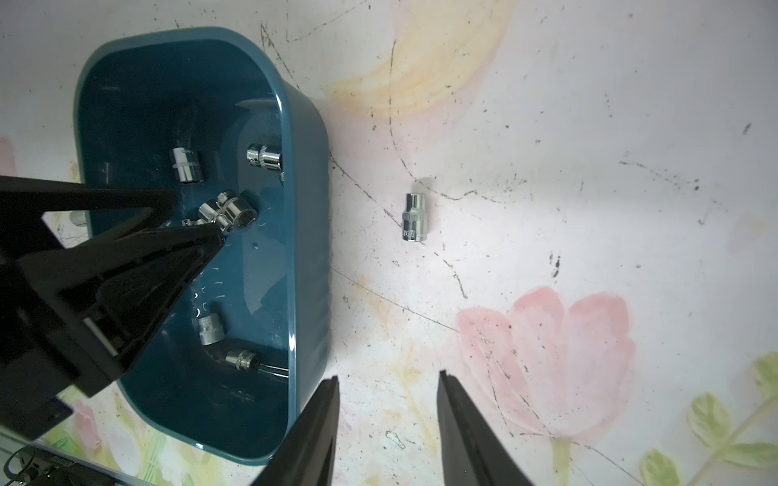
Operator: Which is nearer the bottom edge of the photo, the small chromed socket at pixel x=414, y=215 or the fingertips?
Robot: the fingertips
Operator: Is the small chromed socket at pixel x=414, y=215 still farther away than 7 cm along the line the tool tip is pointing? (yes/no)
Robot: yes
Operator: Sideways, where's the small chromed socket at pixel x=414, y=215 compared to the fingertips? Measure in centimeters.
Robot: right: 1.8 cm
